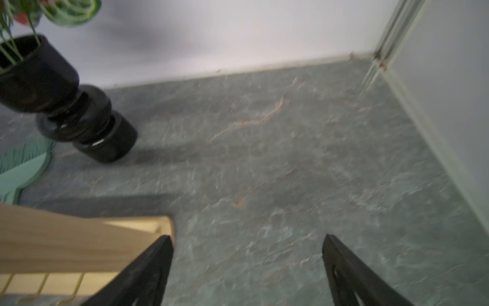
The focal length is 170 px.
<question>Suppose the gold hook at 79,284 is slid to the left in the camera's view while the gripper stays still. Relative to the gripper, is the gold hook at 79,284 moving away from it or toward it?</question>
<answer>away from it</answer>
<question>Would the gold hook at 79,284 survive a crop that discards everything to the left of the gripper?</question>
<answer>no</answer>
